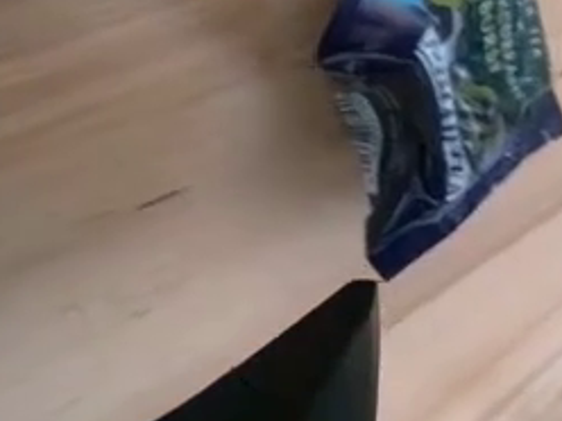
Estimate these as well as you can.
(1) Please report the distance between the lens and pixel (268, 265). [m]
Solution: That's 0.139 m.
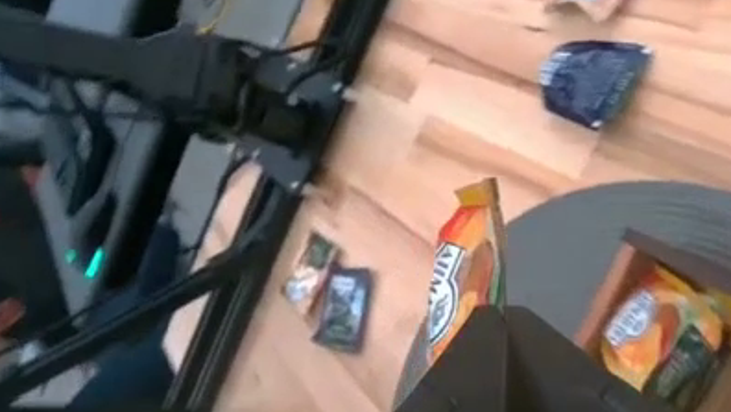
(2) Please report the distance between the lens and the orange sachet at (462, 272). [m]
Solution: That's 0.130 m.
